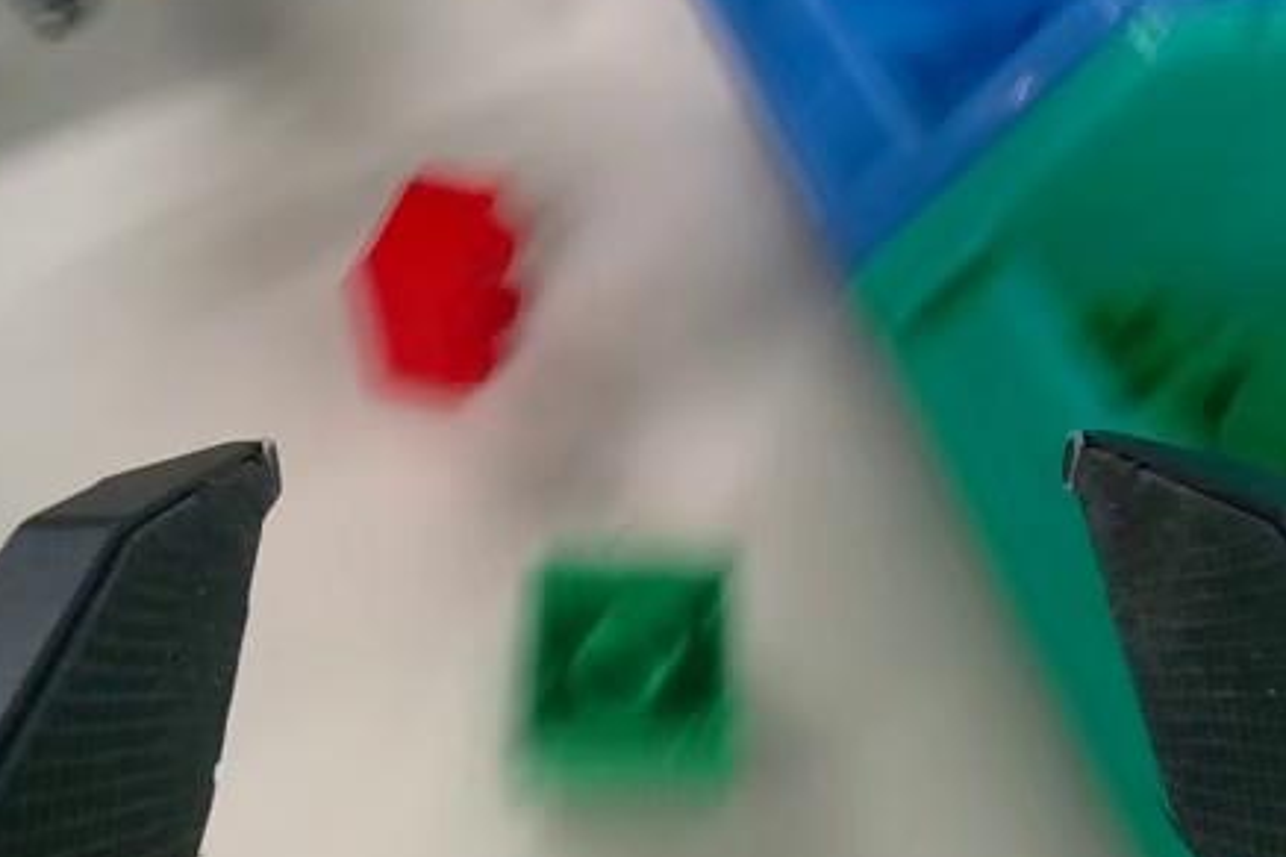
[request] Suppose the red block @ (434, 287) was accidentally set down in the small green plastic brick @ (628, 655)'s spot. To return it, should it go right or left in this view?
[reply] Left
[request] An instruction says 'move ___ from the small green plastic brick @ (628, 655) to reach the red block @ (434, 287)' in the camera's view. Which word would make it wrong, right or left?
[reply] Right
